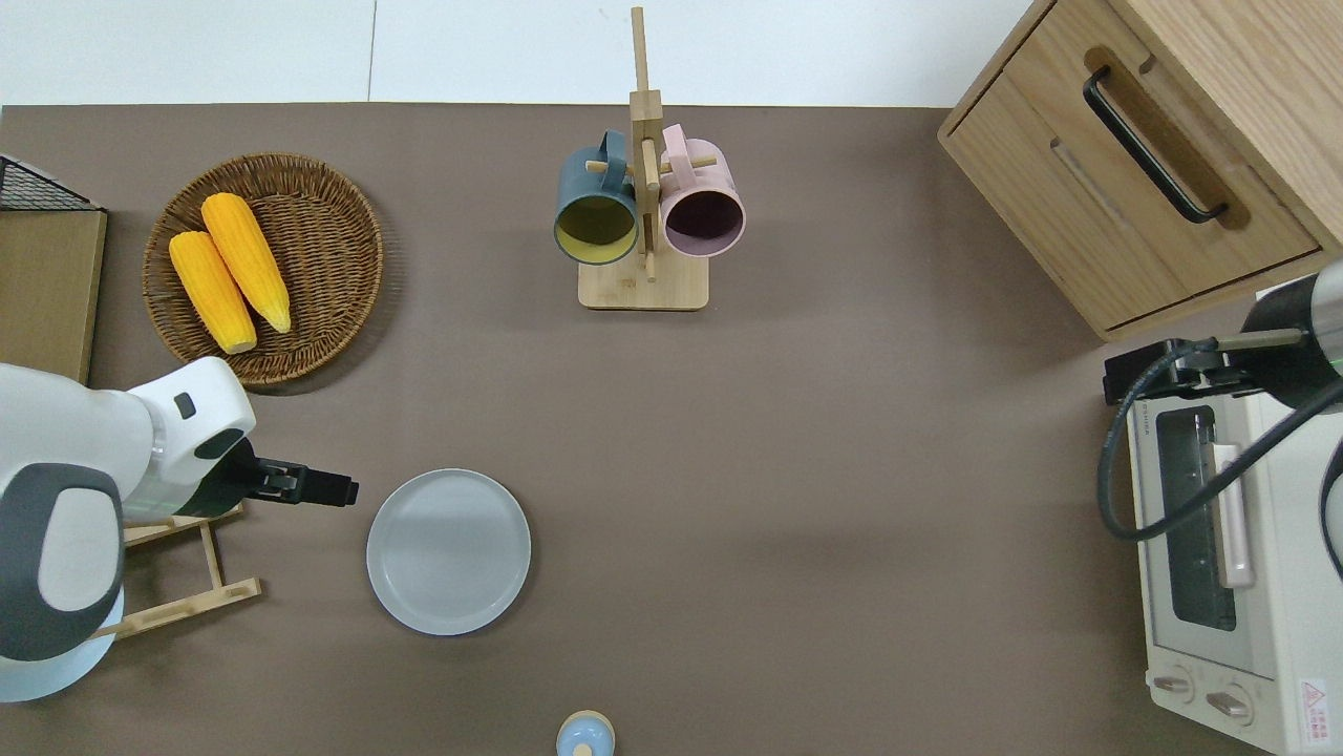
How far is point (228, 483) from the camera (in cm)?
55.6
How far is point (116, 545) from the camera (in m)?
0.43
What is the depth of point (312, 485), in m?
0.60
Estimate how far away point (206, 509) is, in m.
0.56
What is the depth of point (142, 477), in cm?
48.1
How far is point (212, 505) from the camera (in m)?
0.56
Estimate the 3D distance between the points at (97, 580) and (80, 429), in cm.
9.0
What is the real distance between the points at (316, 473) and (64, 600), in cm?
20.8
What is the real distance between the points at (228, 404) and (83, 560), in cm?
12.9
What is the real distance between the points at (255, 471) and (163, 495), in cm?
8.1
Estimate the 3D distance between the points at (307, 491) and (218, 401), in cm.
11.7
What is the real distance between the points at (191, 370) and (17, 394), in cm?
11.2
